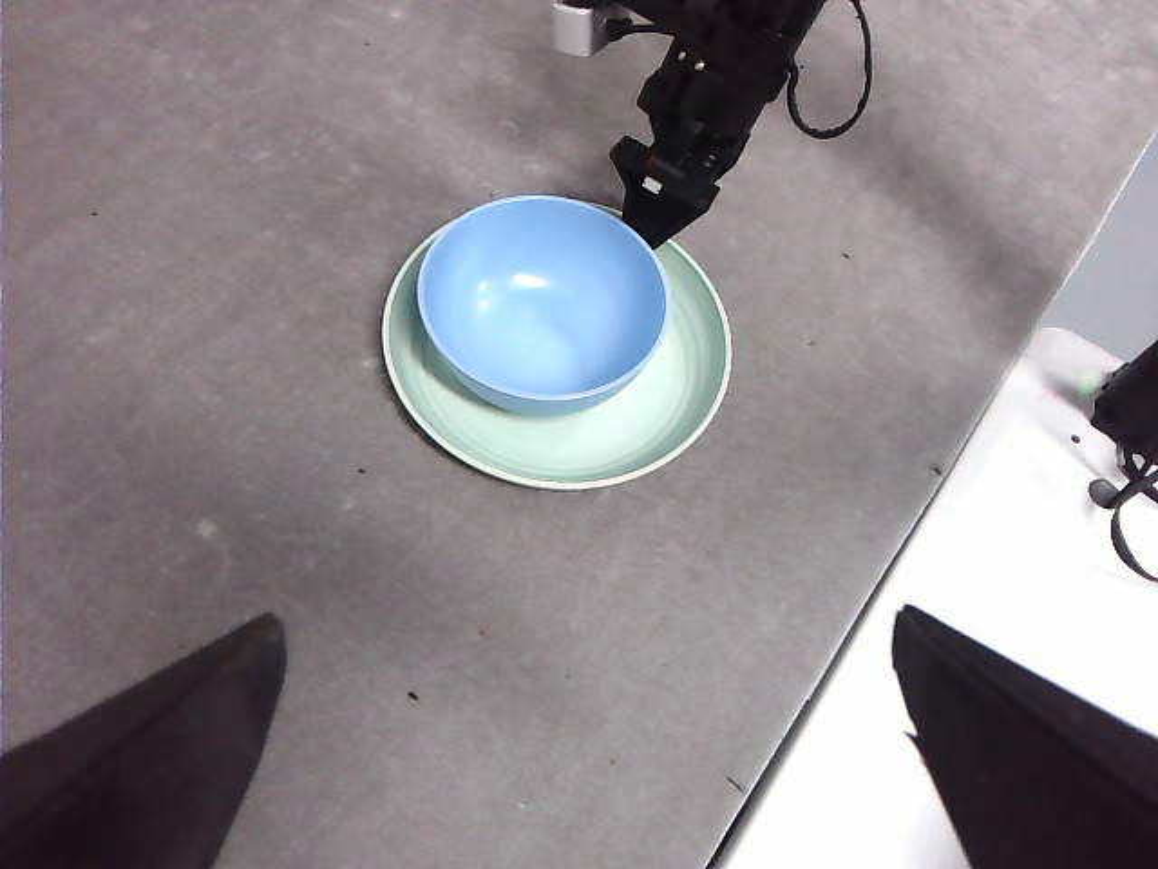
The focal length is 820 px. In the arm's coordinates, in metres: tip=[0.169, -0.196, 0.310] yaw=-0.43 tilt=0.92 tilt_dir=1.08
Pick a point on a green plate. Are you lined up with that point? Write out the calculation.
Green plate: pixel (605, 444)
Spot straight below the gripper: (548, 844)
Error right in the image ≈ 0.026 m
Error up in the image ≈ 0.201 m
Image right, in the arm's axes = (cos(yaw), sin(yaw)) = (cos(-0.43), sin(-0.43)) = (0.909, -0.417)
Image up, in the arm's axes = (-sin(yaw), cos(yaw)) = (0.417, 0.909)
Move = error right × image right + error up × image up = 0.026 × (0.909, -0.417) + 0.201 × (0.417, 0.909) = (0.107, 0.172) m
Target = tip + move = (0.169, -0.196) + (0.107, 0.172) = (0.276, -0.024) m
Length of the move = √(0.107² + 0.172²) = 0.203 m
Lined up (within 0.02 m)? 0.203 ≥ 0.02, so no
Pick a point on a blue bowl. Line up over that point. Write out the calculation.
Blue bowl: pixel (545, 299)
Spot straight below the gripper: (548, 844)
Error right in the image ≈ -0.010 m
Error up in the image ≈ 0.296 m
Image right, in the arm's axes = (cos(yaw), sin(yaw)) = (cos(-0.43), sin(-0.43)) = (0.909, -0.417)
Image up, in the arm's axes = (-sin(yaw), cos(yaw)) = (0.417, 0.909)
Move = error right × image right + error up × image up = -0.010 × (0.909, -0.417) + 0.296 × (0.417, 0.909) = (0.114, 0.273) m
Target = tip + move = (0.169, -0.196) + (0.114, 0.273) = (0.283, 0.077) m
Length of the move = √(0.114² + 0.273²) = 0.296 m
Lined up before the move (within 0.02 m)? 0.296 ≥ 0.02, so no
